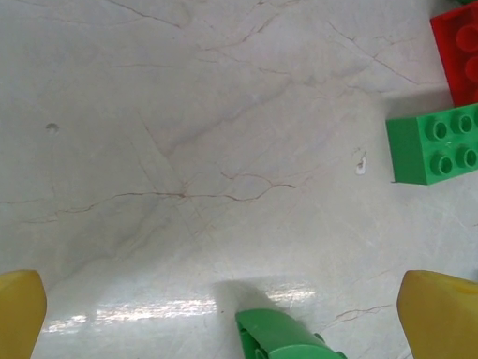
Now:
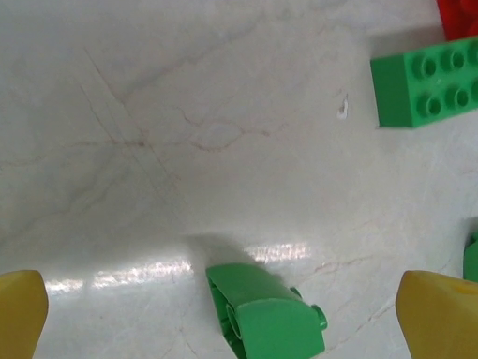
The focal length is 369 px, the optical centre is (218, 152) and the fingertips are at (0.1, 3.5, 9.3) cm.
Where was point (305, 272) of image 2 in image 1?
[327, 319]
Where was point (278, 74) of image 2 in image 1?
[304, 133]
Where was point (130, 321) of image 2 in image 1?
out of view
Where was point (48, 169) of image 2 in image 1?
[99, 216]
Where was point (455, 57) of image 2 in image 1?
[464, 121]
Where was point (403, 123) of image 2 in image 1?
[417, 179]
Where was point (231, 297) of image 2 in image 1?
[263, 341]
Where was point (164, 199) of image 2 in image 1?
[200, 246]
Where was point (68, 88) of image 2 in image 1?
[121, 144]
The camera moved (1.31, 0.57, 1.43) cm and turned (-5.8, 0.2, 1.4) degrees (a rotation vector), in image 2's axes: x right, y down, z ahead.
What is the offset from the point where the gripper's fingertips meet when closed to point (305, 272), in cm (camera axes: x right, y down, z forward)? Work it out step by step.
Same point in image 1: (327, 319)
Lens distortion: small
Without the rotation = (327, 319) rotated by (5.8, -0.2, -1.4) degrees = (325, 273)
Disparity in x = 325 - 305 = 20 px
Pixels from centre = 325 - 218 = 107 px
Depth = (focal length * move right - pixels from centre * move ahead) / disparity = (369 * 1.31 - 107 * 1.43) / 20 = (483.39 - 153.01) / 20 = 330.38 / 20 = 16.5 cm
Right of the camera = (x - centre x) * depth / focal length = (305 - 218) * 16.5 / 369 = 3.9 cm
Down from the camera = (y - centre y) * depth / focal length = (272 - 152) * 16.5 / 369 = 5.4 cm
Offset = (right, down, depth) - fingertips = (3.9, 5.4, 16.5) - (0.1, 3.5, 9.3) = (3.8, 1.9, 7.2) cm
If I closed now, would that point be between the fingertips? no
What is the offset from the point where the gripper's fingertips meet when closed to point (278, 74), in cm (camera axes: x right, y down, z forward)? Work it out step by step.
Same point in image 1: (304, 133)
Lens distortion: small
Without the rotation = (304, 133) rotated by (5.8, -0.2, -1.4) degrees = (303, 93)
Disparity in x = 303 - 278 = 25 px
Pixels from centre = 303 - 218 = 85 px
Depth = (focal length * move right - pixels from centre * move ahead) / disparity = (369 * 1.31 - 85 * 1.43) / 25 = (483.39 - 121.55) / 25 = 361.84 / 25 = 14.5 cm
Right of the camera = (x - centre x) * depth / focal length = (278 - 218) * 14.5 / 369 = 2.4 cm
Down from the camera = (y - centre y) * depth / focal length = (74 - 152) * 14.5 / 369 = -3.1 cm
Offset = (right, down, depth) - fingertips = (2.4, -3.1, 14.5) - (0.1, 3.5, 9.3) = (2.3, -6.6, 5.2) cm
If I closed now, would that point be between the fingertips? no
